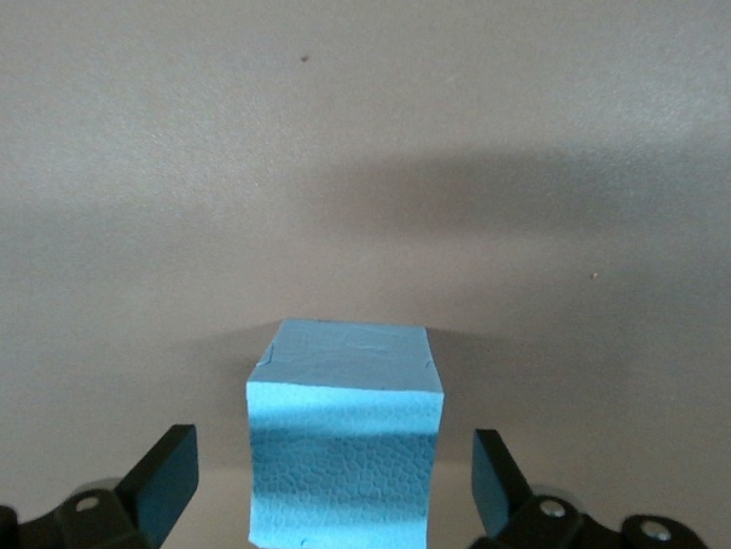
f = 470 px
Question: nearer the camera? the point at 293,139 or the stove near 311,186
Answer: Not in frame

Question: Report the depth value at the blue block near 340,462.
Answer: Approx. 138 mm

